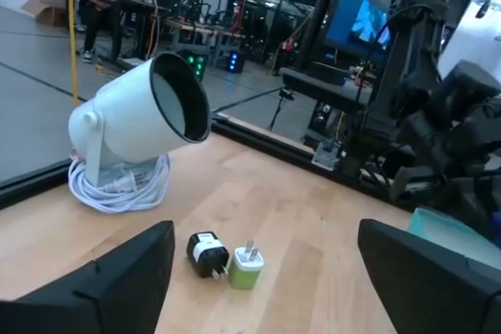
**How much does the green-and-white plug adapter at (x=246, y=268) measure along its longest side?**
4.7 centimetres

**Grasp planning: width of the green-and-white plug adapter at (x=246, y=268)?**
3.3 centimetres

**Width of the black plug adapter at (x=207, y=252) please.**
3.9 centimetres

